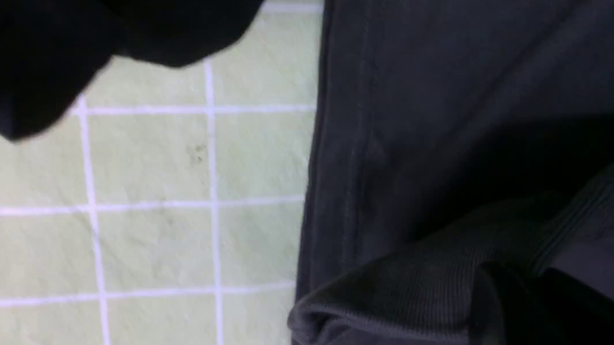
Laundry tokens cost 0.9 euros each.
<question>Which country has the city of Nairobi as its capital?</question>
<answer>Nairobi is the capital of Kenya.</answer>
<question>Which object has the greater depth, pixel x=458, y=115 or pixel x=458, y=329?</question>
<answer>pixel x=458, y=115</answer>
<question>Judging from the image, how far is the spot at x=363, y=127 from pixel x=458, y=329 (centimeters)?</question>
<answer>10.4</answer>
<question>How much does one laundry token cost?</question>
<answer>0.9 euros</answer>
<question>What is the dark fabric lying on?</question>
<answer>It is lying on a pale surface marked with a grid of white lines.</answer>
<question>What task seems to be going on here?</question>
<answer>Handling or folding a garment</answer>
<question>How far is the spot at x=363, y=127 from me, looking through this camera (centimeters)?</question>
<answer>21.2</answer>
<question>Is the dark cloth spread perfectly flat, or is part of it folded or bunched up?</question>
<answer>Part of it is folded or bunched up.</answer>
